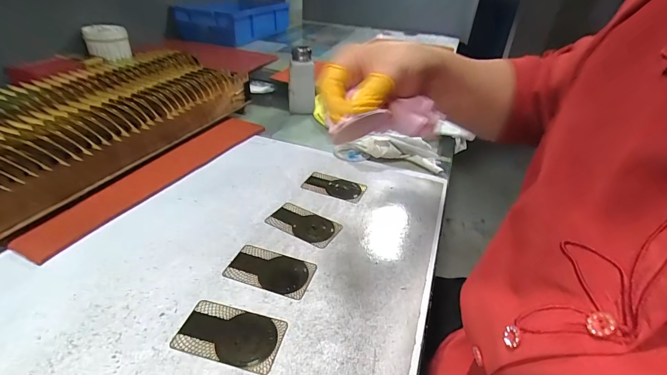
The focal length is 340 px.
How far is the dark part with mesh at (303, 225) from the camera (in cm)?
41.4
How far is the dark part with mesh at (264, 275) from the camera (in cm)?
34.9
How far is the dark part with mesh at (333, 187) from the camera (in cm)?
48.2
